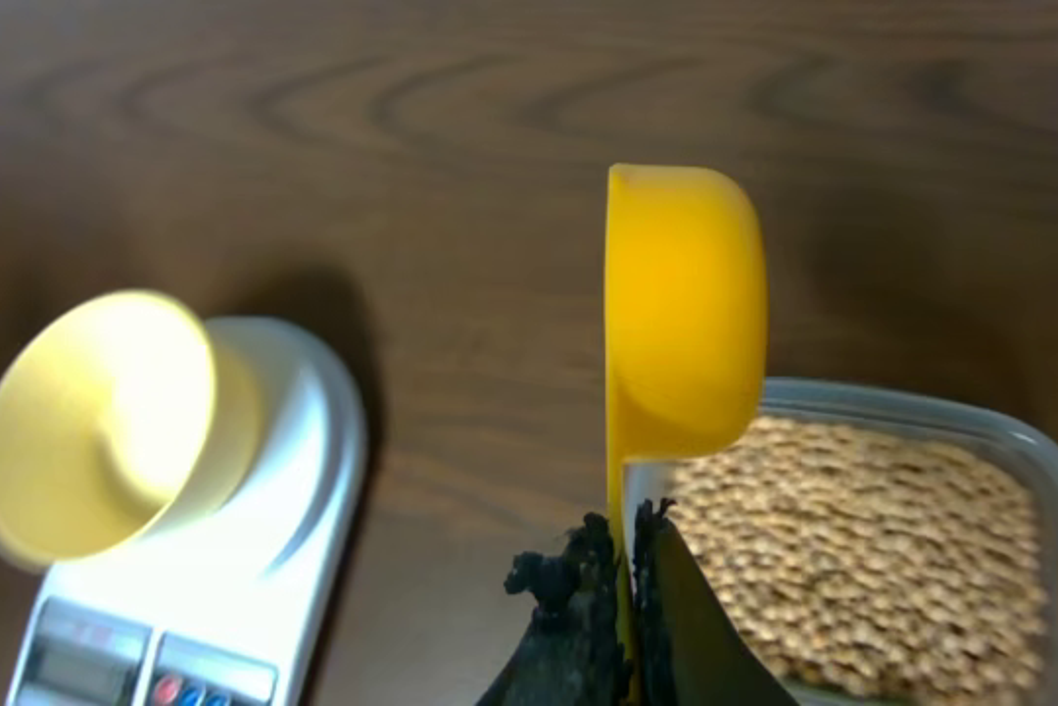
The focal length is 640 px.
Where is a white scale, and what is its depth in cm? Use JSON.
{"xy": [175, 620], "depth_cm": 30.6}
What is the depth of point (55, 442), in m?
0.303
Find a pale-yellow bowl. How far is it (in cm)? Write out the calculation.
Position in the image: (124, 414)
Opposite edges: (71, 311), (146, 532)
Span in pixels = √((146 − 71)² + (532 − 311)²) = 233 px
Physical span ≈ 11.0 cm
Distance = focal length × physical span ÷ span in pixels = 640 × 11.0 ÷ 233 = 30.2 cm
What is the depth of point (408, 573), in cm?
31.7
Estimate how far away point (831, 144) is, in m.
0.348
